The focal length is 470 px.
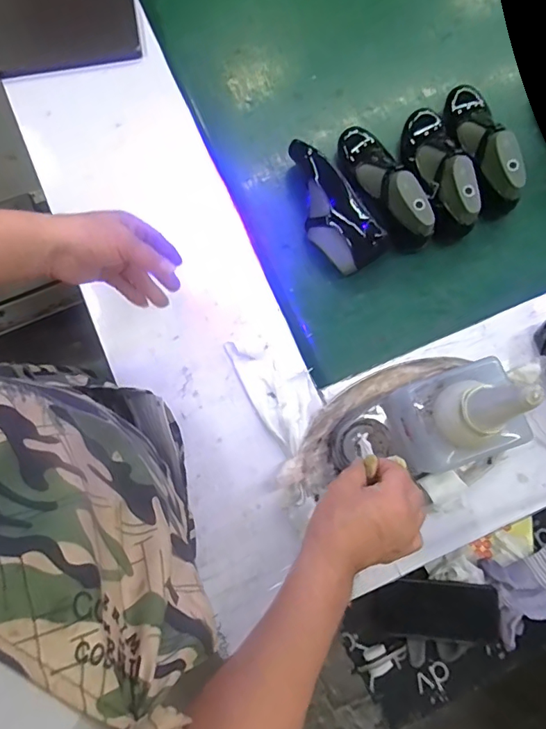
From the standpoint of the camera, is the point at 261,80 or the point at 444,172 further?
the point at 261,80

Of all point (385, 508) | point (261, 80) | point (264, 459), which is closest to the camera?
point (385, 508)

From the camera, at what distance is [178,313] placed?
0.662 m

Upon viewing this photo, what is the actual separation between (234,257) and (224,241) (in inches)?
1.13

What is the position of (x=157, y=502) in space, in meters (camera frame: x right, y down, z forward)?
(-0.078, 0.093, 0.320)

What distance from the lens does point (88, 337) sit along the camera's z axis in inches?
55.98

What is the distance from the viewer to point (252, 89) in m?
0.796

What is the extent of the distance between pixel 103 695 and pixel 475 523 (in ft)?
1.693

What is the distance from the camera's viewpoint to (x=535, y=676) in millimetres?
1290

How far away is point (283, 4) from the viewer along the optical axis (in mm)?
833

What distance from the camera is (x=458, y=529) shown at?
0.594 meters

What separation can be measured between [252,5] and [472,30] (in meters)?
0.392

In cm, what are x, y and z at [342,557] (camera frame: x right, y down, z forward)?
(6.1, 16.9, 41.5)

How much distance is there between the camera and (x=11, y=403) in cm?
28.2

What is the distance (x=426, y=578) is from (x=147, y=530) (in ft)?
1.705

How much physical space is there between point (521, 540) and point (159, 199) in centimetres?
73.1

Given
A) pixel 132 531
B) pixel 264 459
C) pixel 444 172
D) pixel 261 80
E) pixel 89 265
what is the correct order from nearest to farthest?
pixel 132 531 < pixel 89 265 < pixel 264 459 < pixel 444 172 < pixel 261 80

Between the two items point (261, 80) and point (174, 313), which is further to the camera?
point (261, 80)

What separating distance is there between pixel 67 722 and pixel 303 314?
0.576m

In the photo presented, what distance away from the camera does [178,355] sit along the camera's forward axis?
0.644 m

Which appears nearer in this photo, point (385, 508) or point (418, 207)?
point (385, 508)

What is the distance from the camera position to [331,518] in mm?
431

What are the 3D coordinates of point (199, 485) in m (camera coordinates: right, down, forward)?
(-0.094, 0.156, 0.607)
